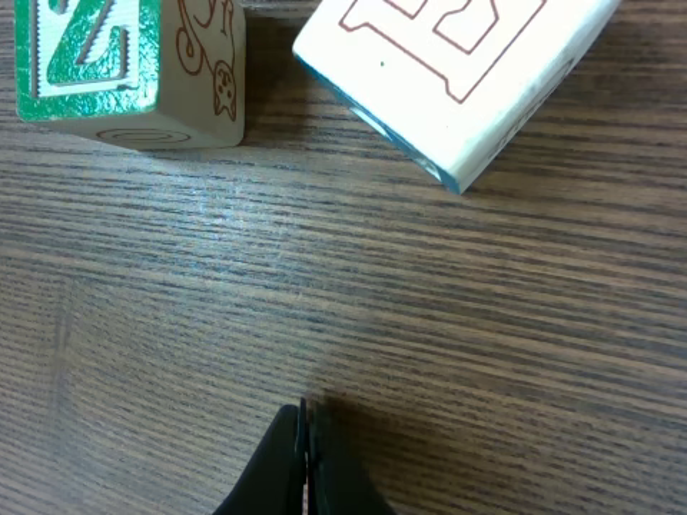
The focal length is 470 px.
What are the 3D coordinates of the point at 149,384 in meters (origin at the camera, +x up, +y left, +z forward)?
(-0.030, 0.046, 0.107)

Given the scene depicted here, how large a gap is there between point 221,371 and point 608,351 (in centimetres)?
7.7

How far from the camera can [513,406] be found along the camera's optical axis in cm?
8.9

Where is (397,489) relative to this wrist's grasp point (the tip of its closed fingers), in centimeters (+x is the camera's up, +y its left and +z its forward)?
(-1.2, -1.8, 0.0)

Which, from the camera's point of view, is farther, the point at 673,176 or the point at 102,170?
the point at 102,170

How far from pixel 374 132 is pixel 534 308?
0.146 feet

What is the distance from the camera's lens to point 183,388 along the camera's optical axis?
0.105 meters

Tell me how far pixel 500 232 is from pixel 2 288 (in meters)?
0.125

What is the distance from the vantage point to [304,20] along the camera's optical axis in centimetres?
9.4

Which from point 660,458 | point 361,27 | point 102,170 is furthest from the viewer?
point 102,170

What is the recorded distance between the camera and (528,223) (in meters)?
0.086

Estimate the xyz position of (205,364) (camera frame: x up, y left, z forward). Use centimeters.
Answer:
(-2.4, 3.1, 10.4)

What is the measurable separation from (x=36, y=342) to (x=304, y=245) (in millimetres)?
79

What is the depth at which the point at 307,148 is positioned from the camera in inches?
3.74

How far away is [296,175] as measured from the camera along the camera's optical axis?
0.096 meters

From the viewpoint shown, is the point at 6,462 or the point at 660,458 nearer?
the point at 660,458

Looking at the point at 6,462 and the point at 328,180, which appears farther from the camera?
the point at 6,462

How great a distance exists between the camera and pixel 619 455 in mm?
85

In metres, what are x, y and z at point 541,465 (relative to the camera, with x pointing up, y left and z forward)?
(-0.038, -0.036, 0.088)

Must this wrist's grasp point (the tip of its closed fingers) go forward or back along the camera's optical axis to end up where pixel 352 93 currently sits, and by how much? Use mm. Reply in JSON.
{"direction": "back", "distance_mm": 32}

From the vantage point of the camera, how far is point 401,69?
0.061 m

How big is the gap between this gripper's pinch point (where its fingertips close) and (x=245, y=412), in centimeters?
1.6

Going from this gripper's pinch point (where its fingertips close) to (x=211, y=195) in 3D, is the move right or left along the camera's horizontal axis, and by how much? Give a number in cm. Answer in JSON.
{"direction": "left", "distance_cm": 2.2}

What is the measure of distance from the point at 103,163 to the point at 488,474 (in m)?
0.108

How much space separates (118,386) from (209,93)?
0.243 feet

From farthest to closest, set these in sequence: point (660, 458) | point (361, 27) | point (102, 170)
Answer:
point (102, 170)
point (660, 458)
point (361, 27)

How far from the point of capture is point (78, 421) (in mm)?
113
